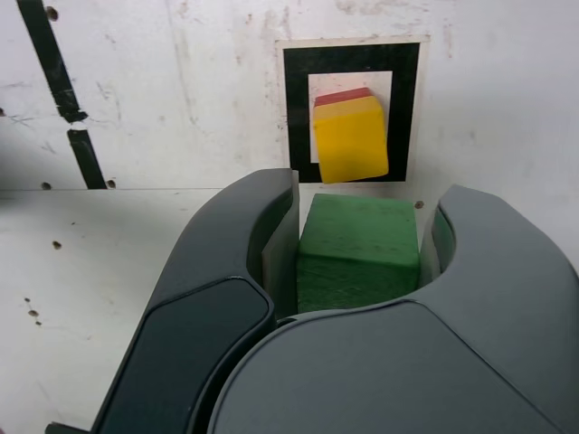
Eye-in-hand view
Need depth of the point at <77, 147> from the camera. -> 0.309 metres
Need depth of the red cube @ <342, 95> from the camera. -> 0.255 metres
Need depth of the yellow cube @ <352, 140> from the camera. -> 0.227 metres
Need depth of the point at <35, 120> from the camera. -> 0.299 metres
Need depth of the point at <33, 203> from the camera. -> 0.342 metres
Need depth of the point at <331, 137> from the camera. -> 0.228 metres
